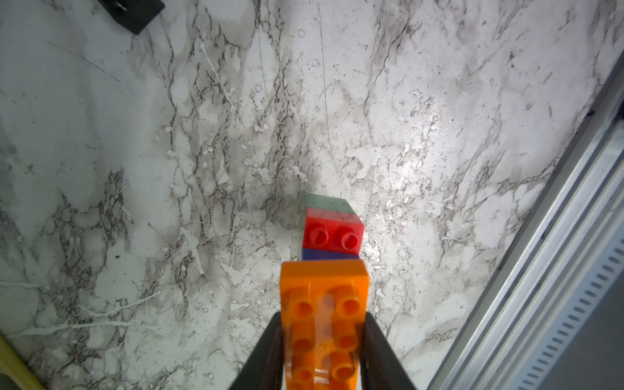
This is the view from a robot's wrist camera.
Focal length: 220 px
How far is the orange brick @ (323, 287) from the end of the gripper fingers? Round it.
About 1 inch straight-line.
